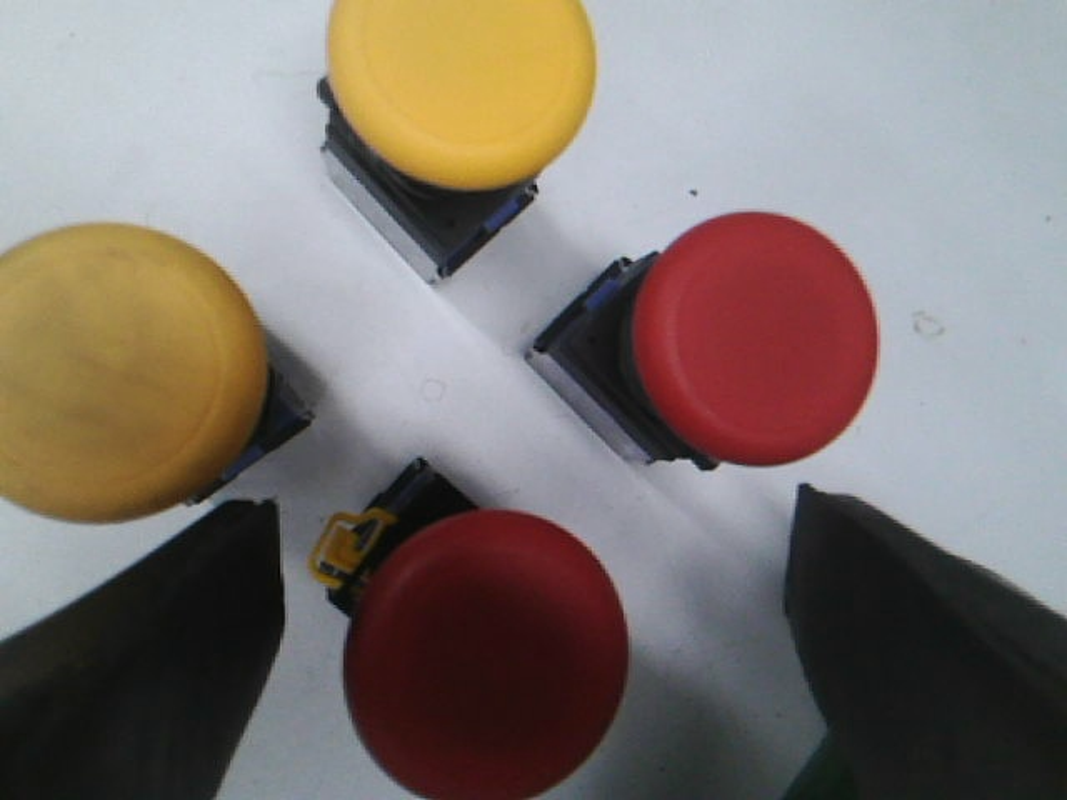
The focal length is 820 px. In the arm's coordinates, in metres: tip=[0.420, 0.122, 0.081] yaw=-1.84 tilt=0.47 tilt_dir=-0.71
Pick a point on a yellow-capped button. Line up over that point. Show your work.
Yellow-capped button: pixel (135, 349)
Spot straight below the gripper: (532, 599)
Gap right in the picture ≈ -0.052 m
Gap up in the picture ≈ 0.032 m
Picture right, in the arm's axes = (cos(yaw), sin(yaw)) = (cos(-1.84), sin(-1.84)) = (-0.266, -0.964)
Picture up, in the arm's axes = (-sin(yaw), cos(yaw)) = (0.964, -0.266)
Move = gap right × picture right + gap up × picture up = -0.052 × (-0.266, -0.964) + 0.032 × (0.964, -0.266) = (0.045, 0.042) m
Goal = tip + move = (0.420, 0.122) + (0.045, 0.042) = (0.465, 0.164) m
Distance to move = √(0.045² + 0.042²) = 0.062 m
Lined up before moving (within 0.02 m)? 0.062 ≥ 0.02, so no
